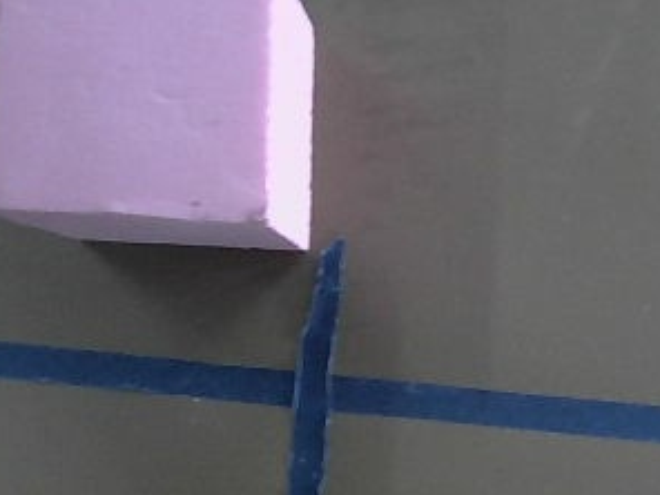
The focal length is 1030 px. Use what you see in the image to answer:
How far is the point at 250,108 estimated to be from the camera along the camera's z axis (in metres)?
0.21

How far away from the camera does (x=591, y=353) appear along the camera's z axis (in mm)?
262

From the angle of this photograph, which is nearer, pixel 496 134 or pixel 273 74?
pixel 273 74

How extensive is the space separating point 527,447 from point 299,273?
74mm

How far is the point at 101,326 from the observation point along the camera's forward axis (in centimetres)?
27.6

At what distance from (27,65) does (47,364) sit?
93 millimetres

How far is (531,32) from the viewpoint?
0.27 m

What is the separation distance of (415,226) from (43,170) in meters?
0.10

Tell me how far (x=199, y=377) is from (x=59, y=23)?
9.9 centimetres

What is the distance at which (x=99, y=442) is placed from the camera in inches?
10.79

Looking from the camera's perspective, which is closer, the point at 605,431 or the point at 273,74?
the point at 273,74

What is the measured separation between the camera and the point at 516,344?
26.4cm

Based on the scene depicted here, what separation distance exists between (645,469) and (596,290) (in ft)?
0.16

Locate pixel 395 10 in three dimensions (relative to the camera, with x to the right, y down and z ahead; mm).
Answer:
(17, -62, 274)

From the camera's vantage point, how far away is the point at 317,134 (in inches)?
10.75

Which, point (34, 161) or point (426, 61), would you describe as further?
point (426, 61)

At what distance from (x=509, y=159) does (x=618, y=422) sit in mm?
74

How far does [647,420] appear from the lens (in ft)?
0.85

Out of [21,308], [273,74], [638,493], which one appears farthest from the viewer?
[21,308]

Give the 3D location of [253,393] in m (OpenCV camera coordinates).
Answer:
(-0.020, 0.038, 0.270)

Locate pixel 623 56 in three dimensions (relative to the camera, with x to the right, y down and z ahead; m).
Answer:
(0.076, -0.050, 0.267)

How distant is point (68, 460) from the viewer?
27.5 cm

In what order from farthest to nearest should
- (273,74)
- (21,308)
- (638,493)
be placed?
(21,308), (638,493), (273,74)
